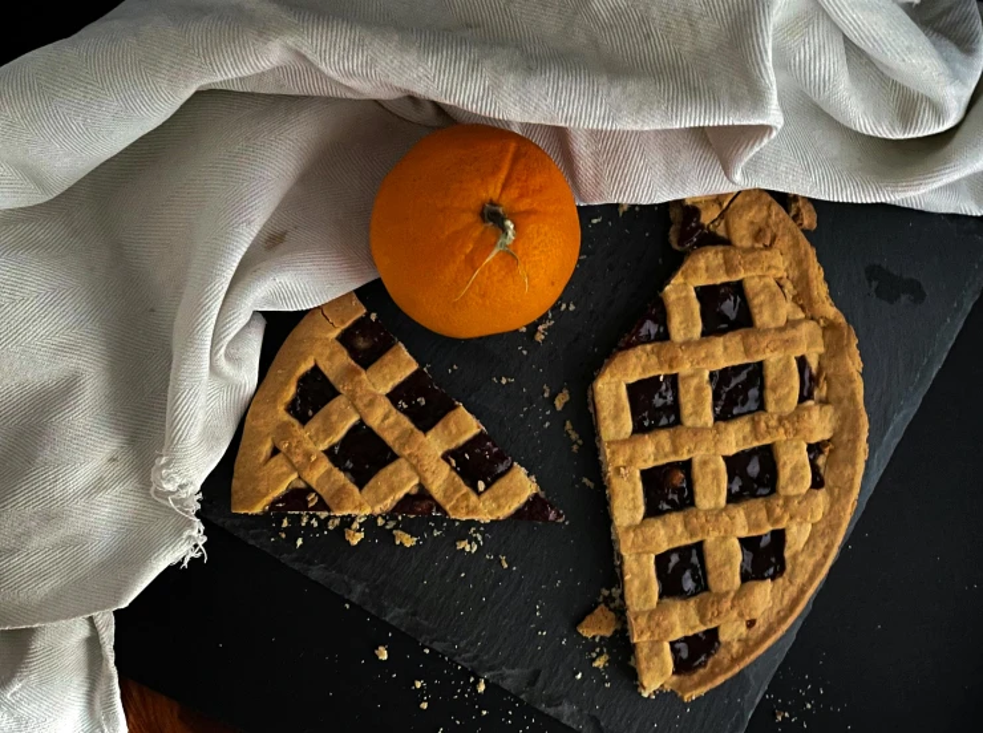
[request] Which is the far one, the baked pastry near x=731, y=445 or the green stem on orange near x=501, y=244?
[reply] The baked pastry
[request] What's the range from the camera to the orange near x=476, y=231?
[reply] ~0.427 metres
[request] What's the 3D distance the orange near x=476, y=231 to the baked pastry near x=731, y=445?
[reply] ~0.141 metres
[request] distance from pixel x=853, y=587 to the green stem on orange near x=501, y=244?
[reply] ~0.222 metres
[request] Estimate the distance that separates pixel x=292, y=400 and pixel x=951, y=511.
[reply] ~0.278 metres
